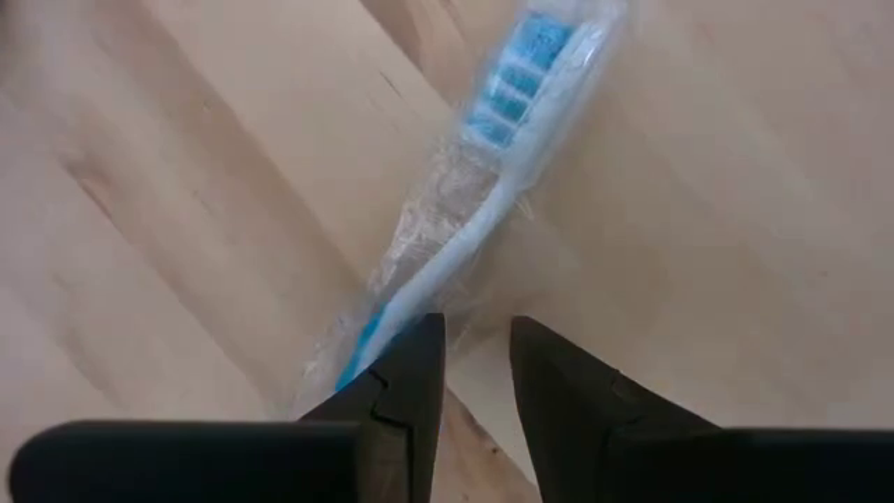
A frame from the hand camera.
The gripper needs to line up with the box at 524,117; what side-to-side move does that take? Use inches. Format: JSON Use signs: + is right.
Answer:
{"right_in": null}
Please tell me the depth of the pale toothbrush at 461,239 as seen from the camera. Use inches. Format: JSON
Answer:
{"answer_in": 4.1}
